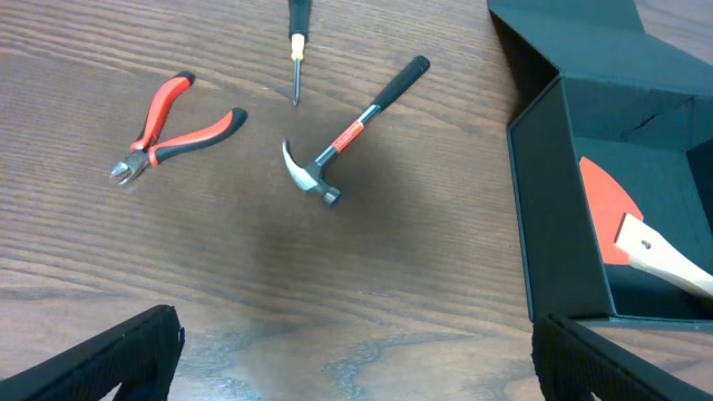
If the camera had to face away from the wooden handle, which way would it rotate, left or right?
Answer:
left
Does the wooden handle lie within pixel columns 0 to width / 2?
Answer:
no
